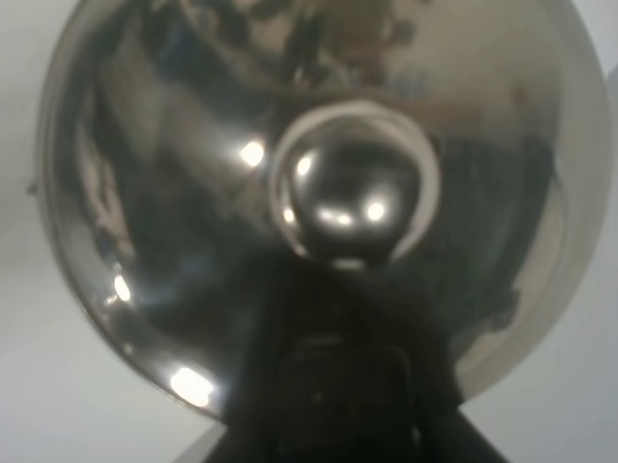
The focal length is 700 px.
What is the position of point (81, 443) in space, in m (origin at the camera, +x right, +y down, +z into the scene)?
(-0.124, 0.116, 0.386)

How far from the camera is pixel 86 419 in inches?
14.54

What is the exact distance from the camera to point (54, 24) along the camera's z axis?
19.6 cm

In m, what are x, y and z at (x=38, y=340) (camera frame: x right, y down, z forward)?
(-0.116, 0.047, 0.302)

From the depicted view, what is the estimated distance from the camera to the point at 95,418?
37.1 cm

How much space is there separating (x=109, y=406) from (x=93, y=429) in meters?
0.021

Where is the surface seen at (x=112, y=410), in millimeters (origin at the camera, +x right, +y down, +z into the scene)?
(-104, 94, 371)

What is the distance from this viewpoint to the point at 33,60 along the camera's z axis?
20.2 centimetres

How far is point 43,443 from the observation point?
373 mm

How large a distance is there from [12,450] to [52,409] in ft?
0.128

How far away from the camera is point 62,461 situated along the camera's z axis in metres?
0.392

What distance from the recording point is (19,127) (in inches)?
8.53

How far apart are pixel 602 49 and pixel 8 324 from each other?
0.925 ft

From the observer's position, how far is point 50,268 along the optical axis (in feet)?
0.884

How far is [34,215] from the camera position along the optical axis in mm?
246
